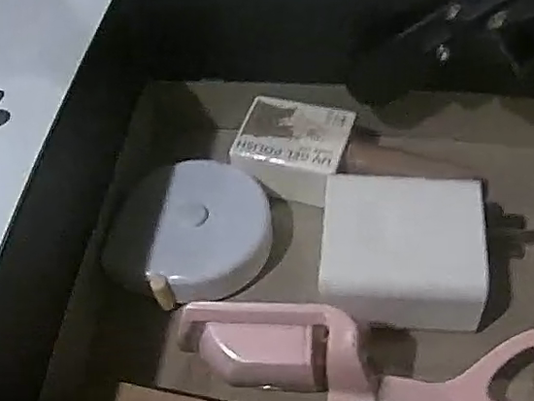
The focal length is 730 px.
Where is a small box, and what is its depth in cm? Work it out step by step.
Pixel: (290, 148)
Edges: (239, 129), (340, 162)
Size in pixels = sqrt((340 - 239)**2 + (162 - 129)**2) = 106 px
True size ~ 3.7 cm
Depth = focal length * true size / size in pixels = 730 * 3.7 / 106 = 25.5 cm
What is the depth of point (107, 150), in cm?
23.6
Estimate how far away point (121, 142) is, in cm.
24.7
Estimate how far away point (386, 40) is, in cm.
22.3
